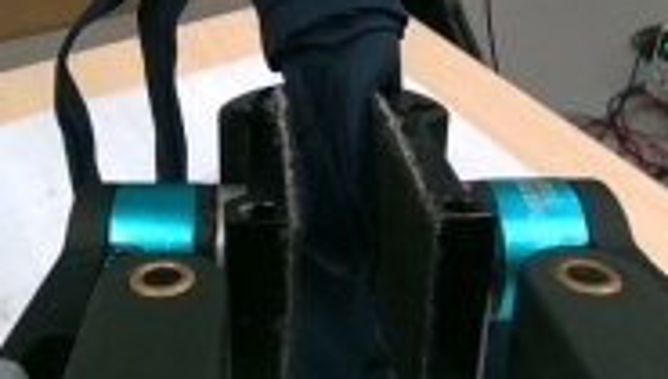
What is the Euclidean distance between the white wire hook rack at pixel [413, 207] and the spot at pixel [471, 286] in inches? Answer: Not in the image
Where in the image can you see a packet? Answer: Packet not found
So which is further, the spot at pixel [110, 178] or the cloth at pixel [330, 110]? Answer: The spot at pixel [110, 178]
